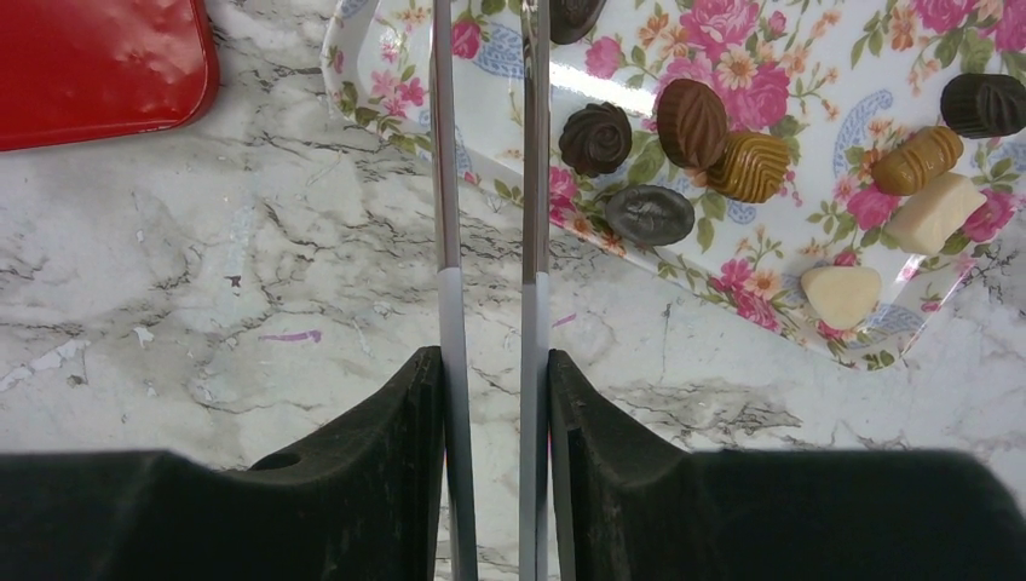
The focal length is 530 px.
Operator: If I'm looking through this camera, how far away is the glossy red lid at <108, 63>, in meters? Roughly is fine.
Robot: 0.18 meters
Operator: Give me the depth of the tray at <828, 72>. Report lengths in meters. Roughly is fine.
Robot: 0.22 meters
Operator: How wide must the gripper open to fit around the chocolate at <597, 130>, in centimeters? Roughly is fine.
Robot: 3 centimeters
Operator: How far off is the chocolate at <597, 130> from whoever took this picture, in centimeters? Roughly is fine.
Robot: 20 centimeters
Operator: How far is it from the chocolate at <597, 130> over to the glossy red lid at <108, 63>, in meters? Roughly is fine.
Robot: 0.18 meters
